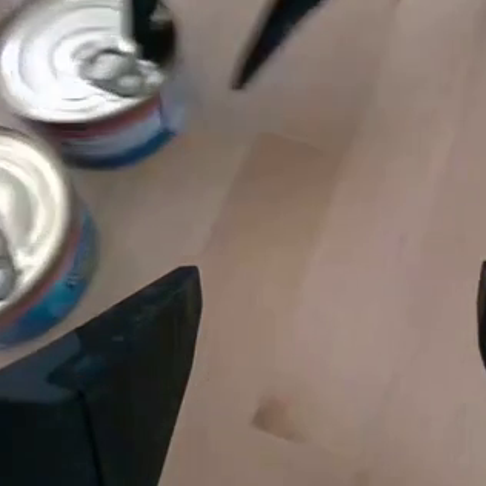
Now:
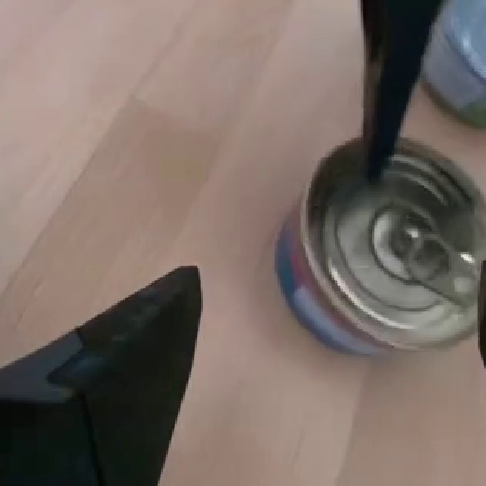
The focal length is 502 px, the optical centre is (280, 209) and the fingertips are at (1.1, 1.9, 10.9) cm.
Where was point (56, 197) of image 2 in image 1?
[209, 224]
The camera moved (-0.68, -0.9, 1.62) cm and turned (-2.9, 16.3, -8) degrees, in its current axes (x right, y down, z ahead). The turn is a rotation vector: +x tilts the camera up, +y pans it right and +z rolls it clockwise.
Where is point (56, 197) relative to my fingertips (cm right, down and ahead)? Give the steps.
Match in image 1: (209, 224)
Lens distortion: small
Corrected for the turn = (209, 224) rotated by (2.9, -16.3, 8) degrees = (54, 177)
Parallax in y = 177 − 197 = -20 px
Pixels from centre = 177 − 209 = -32 px
Depth = (focal length × move down − pixels from centre × move ahead) ÷ parallax = (502 × (-0.9) − (-32) × 1.62) ÷ (-20) = (-451.8 − (-51.84)) ÷ (-20) = -399.96 ÷ (-20) = 20.0 cm
Right of the camera = (x − centre x) × depth ÷ focal length = (56 − 280) × 20.0 ÷ 502 = -8.9 cm
Down from the camera = (y − centre y) × depth ÷ focal length = (197 − 209) × 20.0 ÷ 502 = -0.5 cm
Offset = (right, down, depth) − fingertips = (-8.9, -0.5, 20.0) − (1.1, 1.9, 10.9) = (-10.0, -2.4, 9.1) cm
Between the fingers? no
